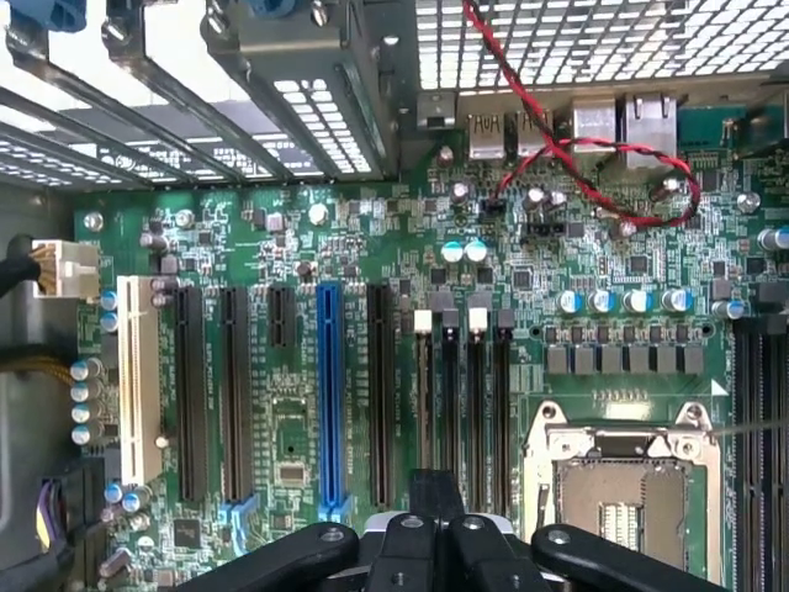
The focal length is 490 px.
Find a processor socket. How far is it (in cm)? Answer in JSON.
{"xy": [609, 481], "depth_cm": 19.4}
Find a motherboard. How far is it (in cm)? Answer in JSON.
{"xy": [294, 345], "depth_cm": 20.4}
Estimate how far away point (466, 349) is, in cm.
19.8
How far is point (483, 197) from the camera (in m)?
0.20
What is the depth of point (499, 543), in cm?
9.2
